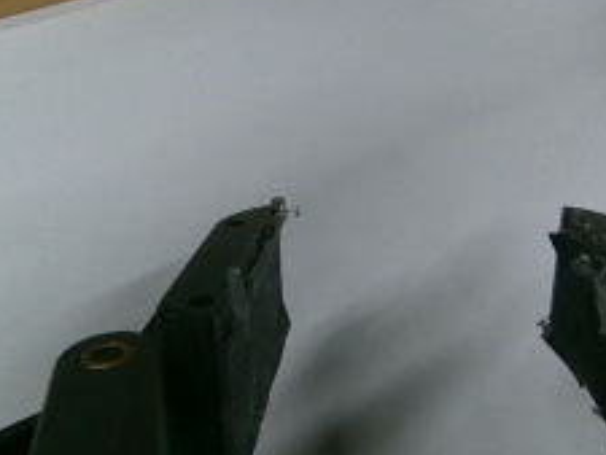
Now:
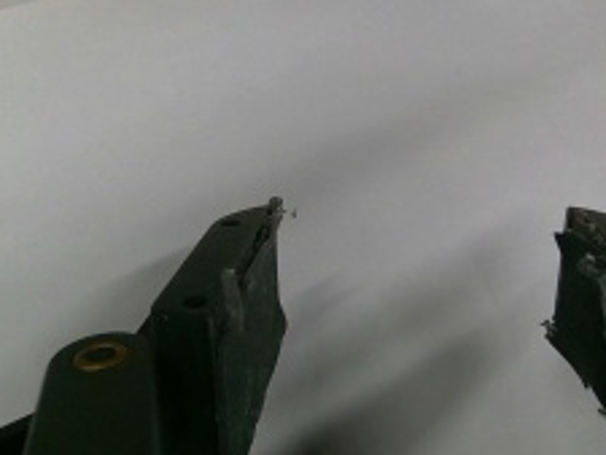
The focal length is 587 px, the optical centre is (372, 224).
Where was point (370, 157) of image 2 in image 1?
[373, 152]
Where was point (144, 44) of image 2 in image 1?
[168, 50]
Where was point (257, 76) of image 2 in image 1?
[270, 79]
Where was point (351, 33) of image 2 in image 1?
[357, 40]
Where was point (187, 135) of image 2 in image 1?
[207, 132]
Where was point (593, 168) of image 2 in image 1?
[581, 163]
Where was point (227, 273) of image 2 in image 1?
on the gripper
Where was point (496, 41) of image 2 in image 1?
[492, 48]
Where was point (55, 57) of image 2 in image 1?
[89, 62]
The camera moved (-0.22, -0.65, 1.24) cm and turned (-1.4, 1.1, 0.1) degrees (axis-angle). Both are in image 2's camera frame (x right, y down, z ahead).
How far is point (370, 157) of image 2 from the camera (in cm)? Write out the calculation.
Same point in image 1: (373, 152)
Lens distortion: small
With the camera's turn undone = (373, 152) rotated by (1.4, -1.1, -0.1) degrees = (362, 137)
Disparity in y = 137 - 157 = -20 px
Pixels from centre = 137 - 224 = -87 px
Depth = (focal length * move down - pixels from centre * move ahead) / disparity = (587 * (-0.65) - (-87) * 1.24) / (-20) = (-381.55 - (-107.88)) / (-20) = -273.67 / (-20) = 13.7 cm
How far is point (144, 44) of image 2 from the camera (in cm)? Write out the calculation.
Same point in image 1: (168, 50)
Lens distortion: small
With the camera's turn undone = (168, 50) rotated by (1.4, -1.1, -0.1) degrees = (153, 33)
Disparity in y = 33 - 44 = -11 px
Pixels from centre = 33 - 224 = -191 px
Depth = (focal length * move down - pixels from centre * move ahead) / disparity = (587 * (-0.65) - (-191) * 1.24) / (-11) = (-381.55 - (-236.84)) / (-11) = -144.71 / (-11) = 13.2 cm
